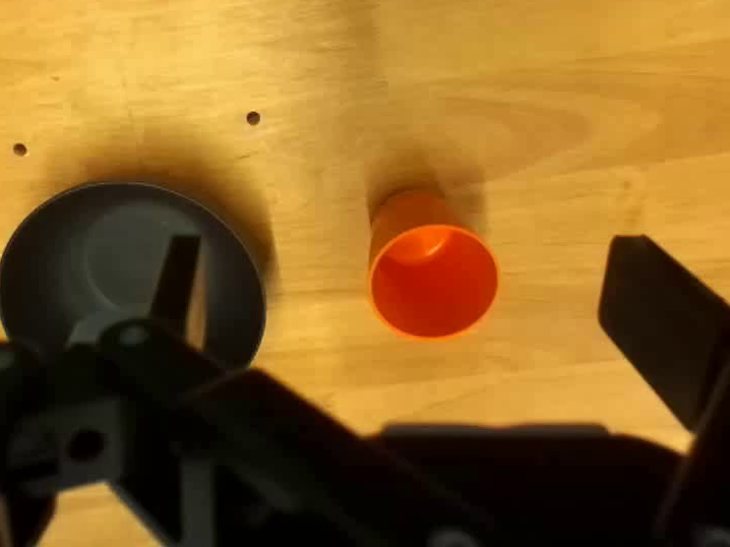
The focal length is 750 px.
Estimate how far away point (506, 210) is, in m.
0.513
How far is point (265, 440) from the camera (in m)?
0.085
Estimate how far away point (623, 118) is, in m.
0.487
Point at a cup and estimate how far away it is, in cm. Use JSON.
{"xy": [431, 258], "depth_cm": 51.9}
